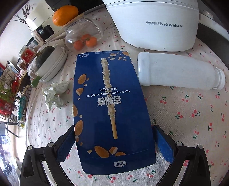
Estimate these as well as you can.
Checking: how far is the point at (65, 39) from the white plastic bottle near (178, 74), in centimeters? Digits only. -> 32.1
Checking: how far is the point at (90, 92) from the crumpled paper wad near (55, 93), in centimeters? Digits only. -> 11.2
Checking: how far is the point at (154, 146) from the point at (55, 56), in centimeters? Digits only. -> 34.8
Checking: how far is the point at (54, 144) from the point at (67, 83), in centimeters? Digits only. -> 16.8
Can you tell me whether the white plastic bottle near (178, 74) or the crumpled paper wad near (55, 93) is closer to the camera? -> white plastic bottle
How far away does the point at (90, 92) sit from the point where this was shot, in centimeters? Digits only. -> 10.6
